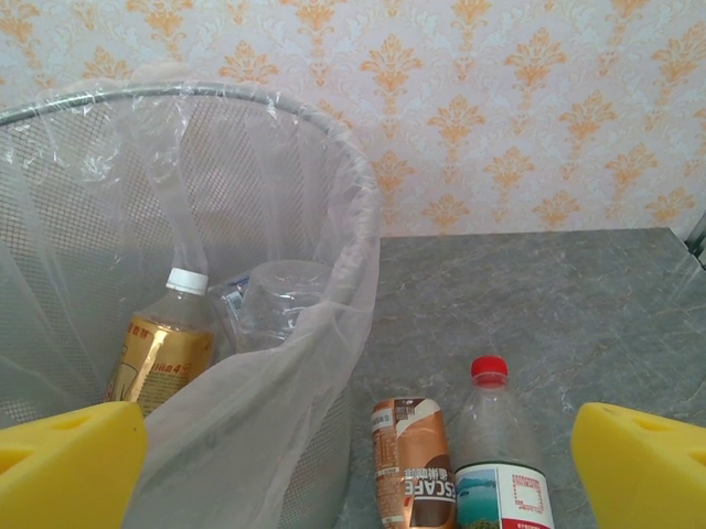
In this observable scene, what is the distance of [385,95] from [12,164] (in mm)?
325

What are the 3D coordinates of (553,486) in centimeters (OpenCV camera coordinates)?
(16.1, 18.5, 35.1)

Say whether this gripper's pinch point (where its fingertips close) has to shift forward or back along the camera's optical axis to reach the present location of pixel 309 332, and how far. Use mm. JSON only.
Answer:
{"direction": "forward", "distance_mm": 35}

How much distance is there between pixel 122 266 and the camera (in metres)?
0.33

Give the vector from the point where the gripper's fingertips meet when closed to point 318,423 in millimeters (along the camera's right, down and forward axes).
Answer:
(-15, 27, 71)

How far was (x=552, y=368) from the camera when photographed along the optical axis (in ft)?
1.40

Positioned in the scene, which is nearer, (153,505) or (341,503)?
(153,505)

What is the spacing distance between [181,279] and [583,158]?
0.45 metres

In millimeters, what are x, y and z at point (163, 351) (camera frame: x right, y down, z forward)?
(-144, 67, 320)

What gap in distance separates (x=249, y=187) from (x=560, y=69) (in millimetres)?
339

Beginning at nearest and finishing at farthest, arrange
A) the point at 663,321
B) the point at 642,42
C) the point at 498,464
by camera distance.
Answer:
1. the point at 498,464
2. the point at 642,42
3. the point at 663,321

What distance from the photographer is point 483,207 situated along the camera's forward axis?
547 mm

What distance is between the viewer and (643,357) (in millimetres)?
432

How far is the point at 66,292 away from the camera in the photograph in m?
0.30

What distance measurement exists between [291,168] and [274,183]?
0.080ft

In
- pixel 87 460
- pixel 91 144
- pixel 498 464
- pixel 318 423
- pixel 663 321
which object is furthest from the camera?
pixel 663 321

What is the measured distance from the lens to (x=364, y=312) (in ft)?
0.48

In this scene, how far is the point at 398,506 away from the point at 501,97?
1.292ft

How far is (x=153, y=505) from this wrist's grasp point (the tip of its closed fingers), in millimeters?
57

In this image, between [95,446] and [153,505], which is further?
[153,505]

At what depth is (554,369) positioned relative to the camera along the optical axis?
42.6cm

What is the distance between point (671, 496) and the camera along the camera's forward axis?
6.6 centimetres

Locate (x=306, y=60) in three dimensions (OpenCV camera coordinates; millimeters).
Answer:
(-51, -199, 425)

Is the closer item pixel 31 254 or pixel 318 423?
pixel 318 423

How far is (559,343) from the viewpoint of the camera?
448mm

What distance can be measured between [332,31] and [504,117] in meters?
0.20

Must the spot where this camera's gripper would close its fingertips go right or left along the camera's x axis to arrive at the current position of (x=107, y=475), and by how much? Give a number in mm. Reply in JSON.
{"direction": "left", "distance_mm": 48}
